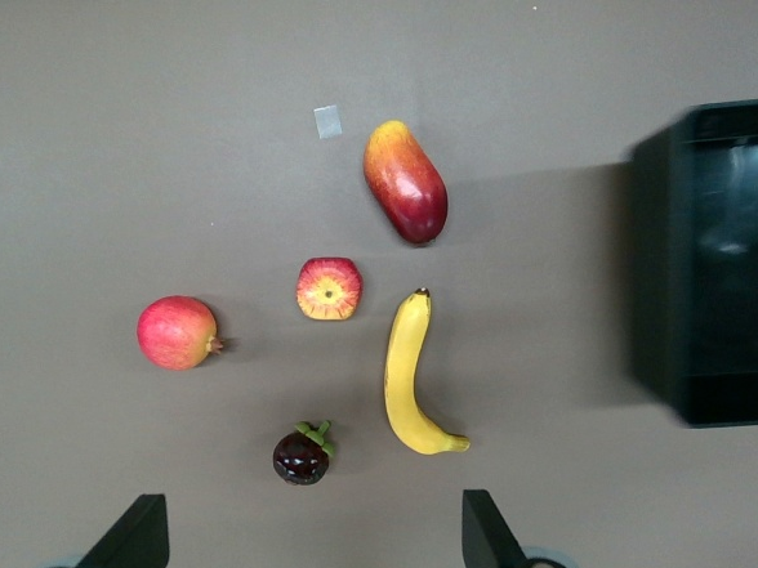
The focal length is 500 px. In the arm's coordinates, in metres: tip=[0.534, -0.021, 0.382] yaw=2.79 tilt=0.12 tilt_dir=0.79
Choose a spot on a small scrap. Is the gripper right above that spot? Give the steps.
Small scrap: at (325, 121)
Where the gripper would land: (356, 309)
Offset right in the picture: about -0.030 m
Offset up in the picture: about 0.187 m
Picture right, in the arm's axes = (cos(yaw), sin(yaw)) = (cos(2.79), sin(2.79)) = (-0.939, 0.344)
Picture up, in the arm's axes = (-sin(yaw), cos(yaw)) = (-0.344, -0.939)
Move = offset right * picture right + offset up * picture up = -0.030 * (-0.939, 0.344) + 0.187 * (-0.344, -0.939) = (-0.036, -0.186) m
New position = tip + move = (0.534, -0.021) + (-0.036, -0.186) = (0.498, -0.207) m
Distance to move = sqrt((-0.036)^2 + (-0.186)^2) = 0.189 m
Lined up (within 0.02 m)? 0.189 >= 0.02, so no
